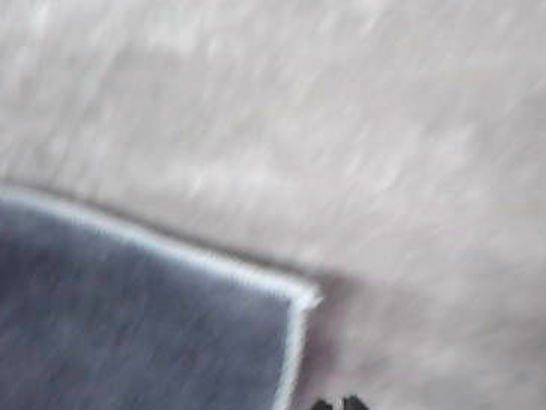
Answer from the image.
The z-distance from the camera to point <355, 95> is 10.4 inches.
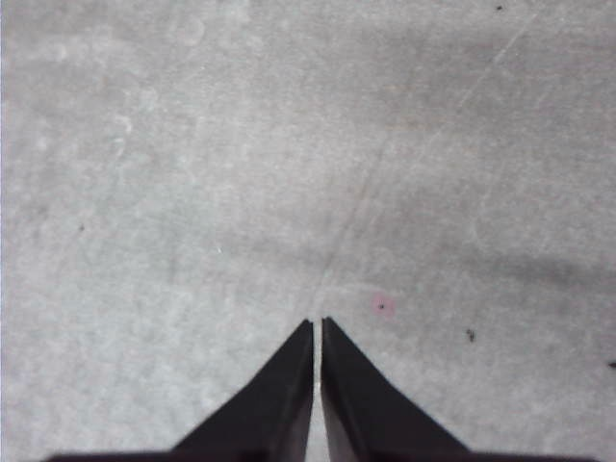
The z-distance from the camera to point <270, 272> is 7.9 inches.
